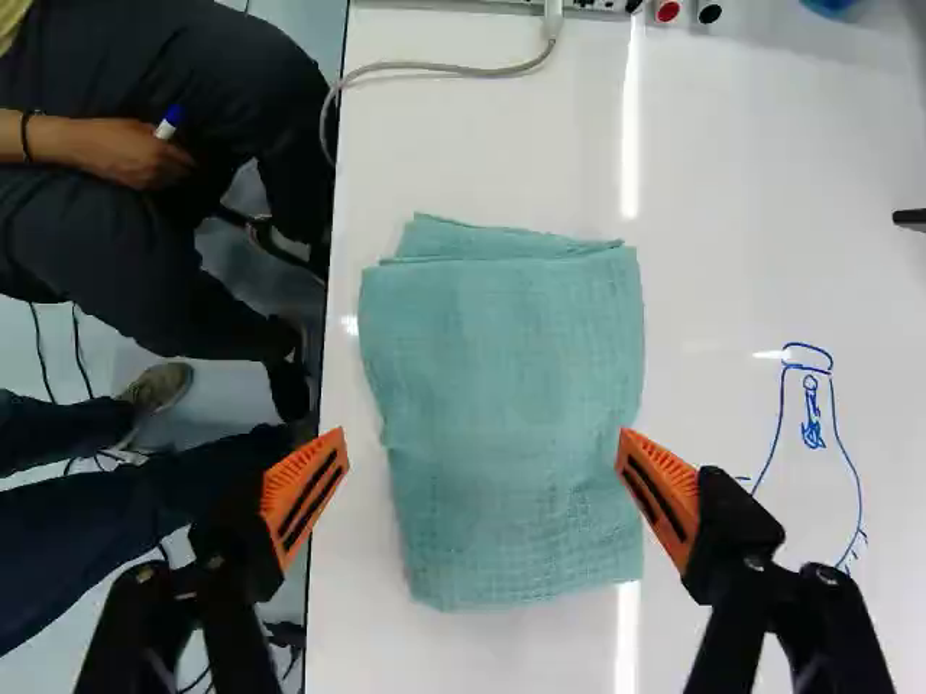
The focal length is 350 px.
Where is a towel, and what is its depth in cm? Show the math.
Pixel: (508, 420)
Endpoints: (500, 229), (500, 603)
Span in the image = 603 - 229 = 374 px
Actual span ~ 24.3 cm
Depth = focal length * actual span / span in the image = 350 * 24.3 / 374 = 22.7 cm
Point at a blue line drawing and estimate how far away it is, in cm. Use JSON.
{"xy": [812, 420], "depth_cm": 25.1}
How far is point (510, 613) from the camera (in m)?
0.223
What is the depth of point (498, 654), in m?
0.219
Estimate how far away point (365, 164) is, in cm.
25.0
